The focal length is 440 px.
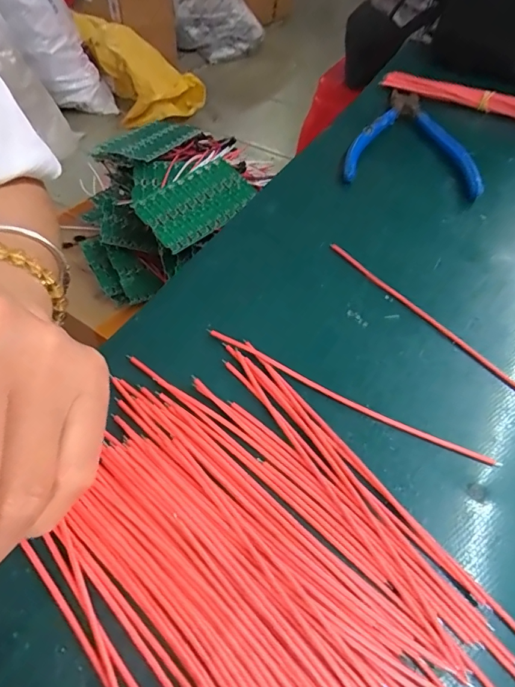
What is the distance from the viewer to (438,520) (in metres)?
0.179

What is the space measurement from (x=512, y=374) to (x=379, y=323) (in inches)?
2.75

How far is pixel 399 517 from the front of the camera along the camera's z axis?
0.176 m

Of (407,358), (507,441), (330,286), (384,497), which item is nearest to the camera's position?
(384,497)

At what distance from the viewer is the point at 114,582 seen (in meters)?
0.157

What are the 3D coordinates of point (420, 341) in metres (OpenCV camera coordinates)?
(0.085, -0.001, 0.233)

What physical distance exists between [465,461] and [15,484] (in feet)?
0.572

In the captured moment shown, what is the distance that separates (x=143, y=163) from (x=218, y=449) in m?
0.543

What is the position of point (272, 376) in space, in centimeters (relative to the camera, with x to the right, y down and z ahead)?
(0.7, 1.6, 21.2)

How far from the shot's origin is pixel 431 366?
225 mm

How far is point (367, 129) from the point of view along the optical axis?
34.8 cm

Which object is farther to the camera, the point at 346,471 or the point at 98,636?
the point at 346,471

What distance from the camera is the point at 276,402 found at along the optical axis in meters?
0.203

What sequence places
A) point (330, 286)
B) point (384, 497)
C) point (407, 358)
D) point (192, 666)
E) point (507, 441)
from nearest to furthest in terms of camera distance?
point (192, 666), point (384, 497), point (507, 441), point (407, 358), point (330, 286)

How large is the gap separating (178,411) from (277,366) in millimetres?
52

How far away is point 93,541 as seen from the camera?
0.164m

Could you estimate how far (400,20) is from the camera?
1054 mm

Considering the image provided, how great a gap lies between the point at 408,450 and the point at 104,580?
13.2cm

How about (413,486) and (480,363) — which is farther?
(480,363)

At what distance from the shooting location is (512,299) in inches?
10.18

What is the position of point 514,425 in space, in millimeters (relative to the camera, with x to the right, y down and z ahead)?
(119, 38, 206)

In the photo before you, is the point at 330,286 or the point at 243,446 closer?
the point at 243,446

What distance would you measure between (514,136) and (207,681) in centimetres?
44.2
